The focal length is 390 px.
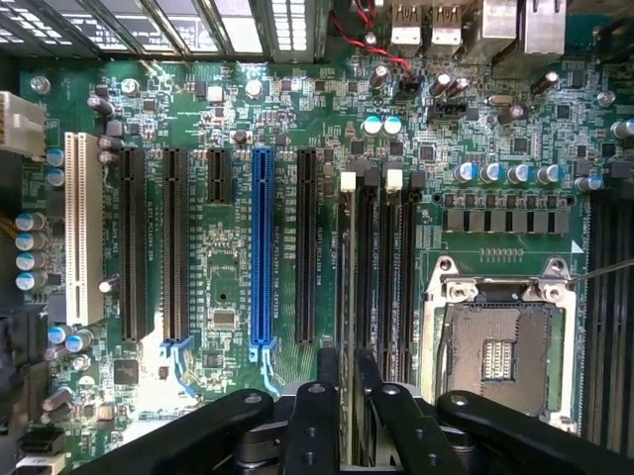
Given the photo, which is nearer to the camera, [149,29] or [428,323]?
[149,29]

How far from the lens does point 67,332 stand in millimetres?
183

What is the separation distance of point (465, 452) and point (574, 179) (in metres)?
0.156

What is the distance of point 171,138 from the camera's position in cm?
18.5

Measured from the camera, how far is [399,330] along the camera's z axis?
189 millimetres

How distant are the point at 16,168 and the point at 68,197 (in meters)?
0.038

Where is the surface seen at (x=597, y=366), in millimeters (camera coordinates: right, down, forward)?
(141, 63, 193)

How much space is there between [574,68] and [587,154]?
0.139 ft

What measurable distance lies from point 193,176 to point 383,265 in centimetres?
10.1

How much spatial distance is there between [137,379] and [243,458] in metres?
0.121

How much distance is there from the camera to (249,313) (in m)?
0.190

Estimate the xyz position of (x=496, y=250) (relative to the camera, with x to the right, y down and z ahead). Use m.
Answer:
(0.088, 0.004, 0.190)

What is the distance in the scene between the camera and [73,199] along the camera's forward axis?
170 millimetres

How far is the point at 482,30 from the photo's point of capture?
0.160 m

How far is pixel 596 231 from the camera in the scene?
18.8 centimetres

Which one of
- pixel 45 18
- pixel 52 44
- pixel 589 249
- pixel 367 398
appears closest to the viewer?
pixel 367 398

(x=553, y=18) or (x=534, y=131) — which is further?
(x=534, y=131)

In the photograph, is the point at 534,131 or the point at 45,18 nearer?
the point at 45,18

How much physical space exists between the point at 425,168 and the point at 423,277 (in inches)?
2.08

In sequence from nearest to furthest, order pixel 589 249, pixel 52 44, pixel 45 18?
pixel 45 18, pixel 52 44, pixel 589 249

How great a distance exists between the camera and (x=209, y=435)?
0.083 meters

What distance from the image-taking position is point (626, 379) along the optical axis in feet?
0.636

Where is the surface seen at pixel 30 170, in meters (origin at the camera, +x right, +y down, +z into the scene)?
(-0.136, -0.034, 0.183)
